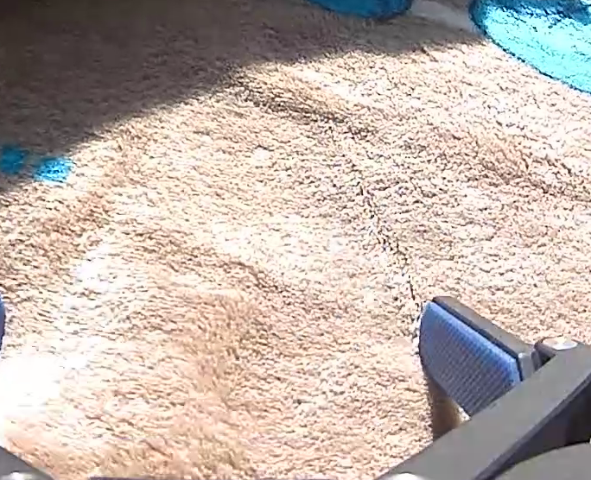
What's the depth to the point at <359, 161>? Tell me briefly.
I'd say 0.183 metres.
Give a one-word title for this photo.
Softness
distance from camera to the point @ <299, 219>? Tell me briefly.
Looks like 0.167 metres.
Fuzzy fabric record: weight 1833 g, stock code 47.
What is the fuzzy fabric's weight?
The fuzzy fabric weighs 1833 g.
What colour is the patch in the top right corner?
Bright turquoise blue
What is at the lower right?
A gripper finger
